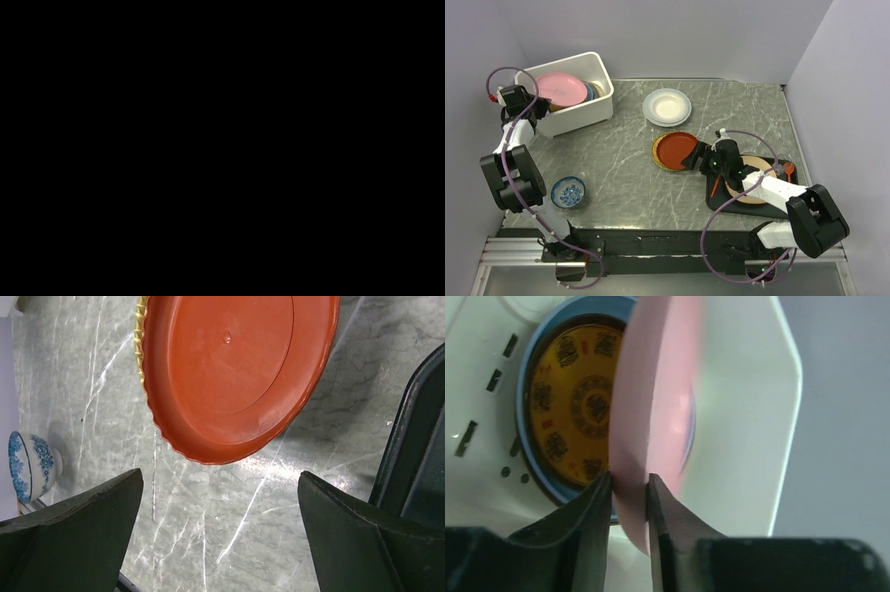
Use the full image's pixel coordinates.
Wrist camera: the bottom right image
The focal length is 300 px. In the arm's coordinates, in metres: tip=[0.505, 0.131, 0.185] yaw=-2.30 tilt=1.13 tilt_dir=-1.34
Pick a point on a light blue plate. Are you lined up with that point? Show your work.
Light blue plate: at (523, 422)
Spot straight below the gripper: (630, 479)
Error right in the image ≈ -0.002 m
Error up in the image ≈ 0.029 m
Image right, in the arm's axes = (cos(yaw), sin(yaw)) = (cos(-2.30), sin(-2.30)) = (-0.666, -0.746)
Image up, in the arm's axes = (-sin(yaw), cos(yaw)) = (0.746, -0.666)
Move = error right × image right + error up × image up = -0.002 × (-0.666, -0.746) + 0.029 × (0.746, -0.666) = (0.023, -0.018) m
New position = tip + move = (0.505, 0.131) + (0.023, -0.018) = (0.528, 0.113) m
Length of the move = √(0.023² + (-0.018)²) = 0.029 m
Lined up (within 0.02 m)? 0.029 ≥ 0.02, so no
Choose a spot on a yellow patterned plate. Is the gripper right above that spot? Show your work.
Yellow patterned plate: at (578, 403)
Spot straight below the gripper: (630, 479)
Error right in the image ≈ 0.050 m, after correcting for the viewing angle (in raw pixels, the point is left of the landing spot)
Error up in the image ≈ 0.046 m
Image right, in the arm's axes = (cos(yaw), sin(yaw)) = (cos(-2.30), sin(-2.30)) = (-0.666, -0.746)
Image up, in the arm's axes = (-sin(yaw), cos(yaw)) = (0.746, -0.666)
Move = error right × image right + error up × image up = 0.050 × (-0.666, -0.746) + 0.046 × (0.746, -0.666) = (0.001, -0.068) m
New position = tip + move = (0.505, 0.131) + (0.001, -0.068) = (0.506, 0.063) m
Length of the move = √(0.001² + (-0.068)²) = 0.068 m
Lined up (within 0.02 m)? 0.068 ≥ 0.02, so no
